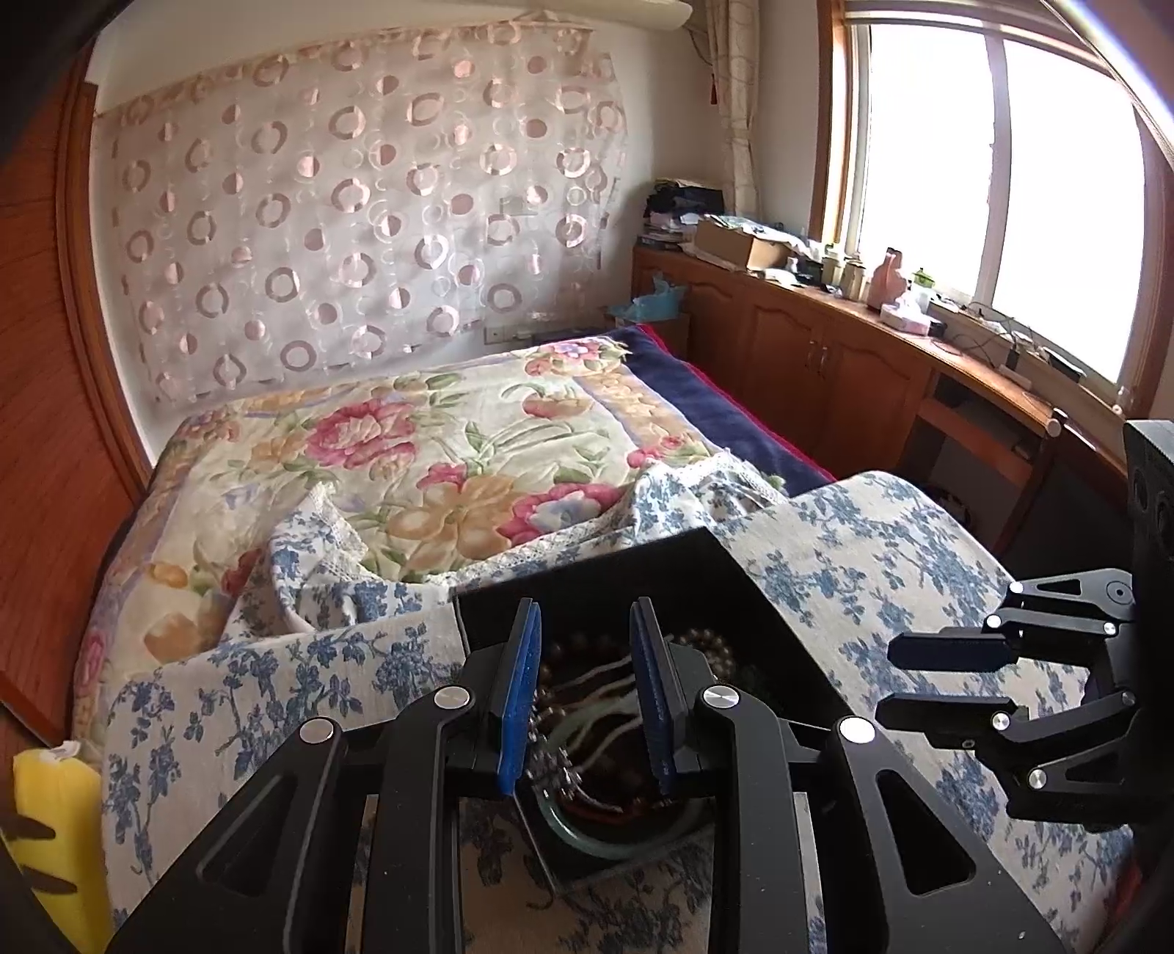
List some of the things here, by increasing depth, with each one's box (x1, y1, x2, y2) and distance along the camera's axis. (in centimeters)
1. black box: [456, 529, 850, 894]; 22.4 cm
2. floral bedspread: [73, 338, 715, 762]; 82.7 cm
3. pink bottle: [867, 248, 908, 312]; 111.8 cm
4. wooden cabinet: [811, 316, 931, 478]; 112.1 cm
5. cardboard box: [694, 219, 792, 270]; 142.1 cm
6. wooden cabinet: [742, 294, 826, 453]; 146.2 cm
7. blue plastic bag: [608, 272, 687, 324]; 170.2 cm

